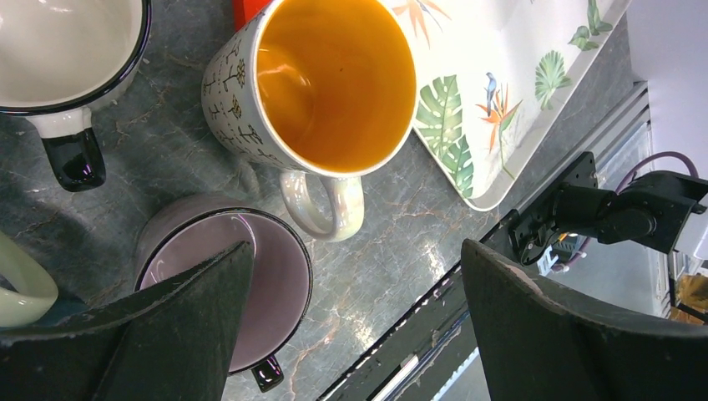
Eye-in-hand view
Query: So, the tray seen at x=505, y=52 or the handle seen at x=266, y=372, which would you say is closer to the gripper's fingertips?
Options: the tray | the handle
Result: the handle
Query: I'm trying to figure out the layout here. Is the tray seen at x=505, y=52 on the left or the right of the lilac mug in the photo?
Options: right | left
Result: right
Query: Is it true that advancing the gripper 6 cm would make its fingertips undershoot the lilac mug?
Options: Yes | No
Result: No
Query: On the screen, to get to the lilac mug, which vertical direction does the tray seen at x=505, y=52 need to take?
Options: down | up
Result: down
